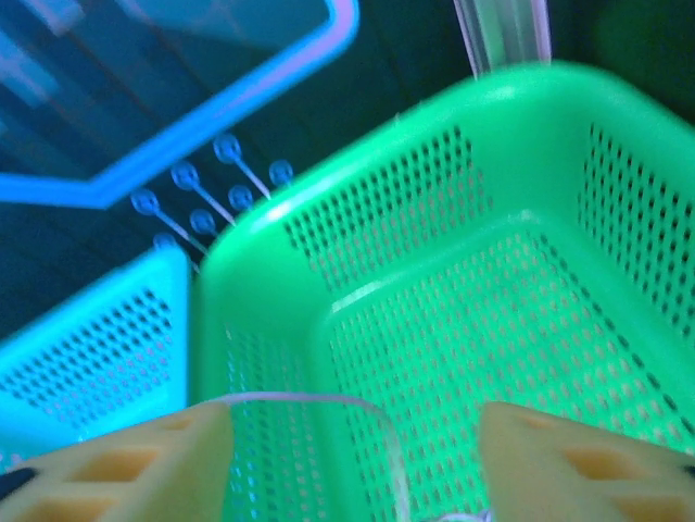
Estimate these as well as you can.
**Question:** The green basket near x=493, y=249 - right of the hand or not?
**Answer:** yes

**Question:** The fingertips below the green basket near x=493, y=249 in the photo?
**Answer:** yes

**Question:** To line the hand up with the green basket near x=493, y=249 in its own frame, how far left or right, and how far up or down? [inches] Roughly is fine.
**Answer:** right: 4 inches, down: 2 inches

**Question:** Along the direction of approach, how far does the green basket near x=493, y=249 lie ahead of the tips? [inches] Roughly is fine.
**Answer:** 8 inches

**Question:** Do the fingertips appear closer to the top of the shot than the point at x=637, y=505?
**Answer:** yes

